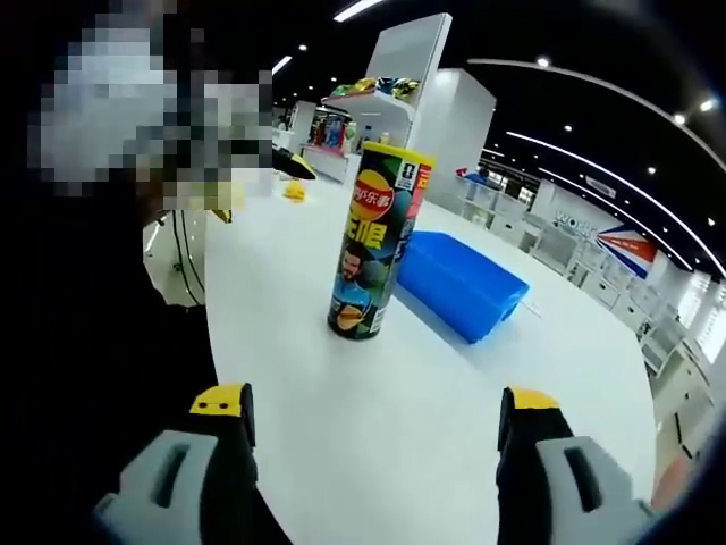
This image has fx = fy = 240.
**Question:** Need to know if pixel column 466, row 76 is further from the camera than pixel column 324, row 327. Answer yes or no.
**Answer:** yes

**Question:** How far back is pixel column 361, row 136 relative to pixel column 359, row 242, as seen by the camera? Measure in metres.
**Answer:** 1.183

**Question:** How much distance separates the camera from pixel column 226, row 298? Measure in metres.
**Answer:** 0.270

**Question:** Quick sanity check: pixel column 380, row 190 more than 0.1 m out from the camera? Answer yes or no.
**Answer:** yes

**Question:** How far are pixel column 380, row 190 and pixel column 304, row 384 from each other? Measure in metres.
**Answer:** 0.190

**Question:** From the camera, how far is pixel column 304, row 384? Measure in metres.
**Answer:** 0.203

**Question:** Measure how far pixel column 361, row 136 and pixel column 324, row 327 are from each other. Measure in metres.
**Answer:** 1.488

